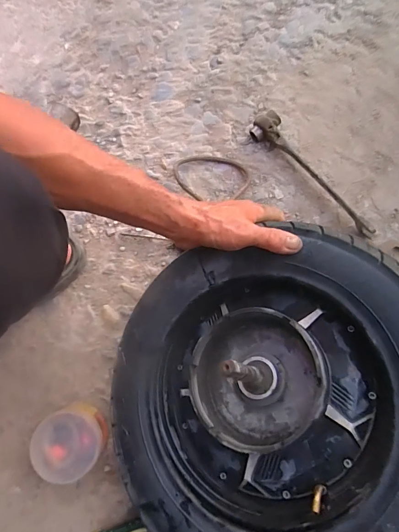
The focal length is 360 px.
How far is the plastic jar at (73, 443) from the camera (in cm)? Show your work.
Edges: (71, 404), (71, 483)
Actual size across the line of sight: about 10.5 cm
Size in pixels = 483 - 404 = 79 px
Distance = focal length * actual size / size in pixels = 360 * 10.5 / 79 = 47.8 cm
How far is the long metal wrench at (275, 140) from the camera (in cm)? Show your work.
Edges: (262, 112), (368, 238)
Actual size across the line of sight: about 27.8 cm
Size in pixels = sqrt((368 - 262)^2 + (238 - 112)^2) = 165 px
Distance = focal length * actual size / size in pixels = 360 * 27.8 / 165 = 60.7 cm
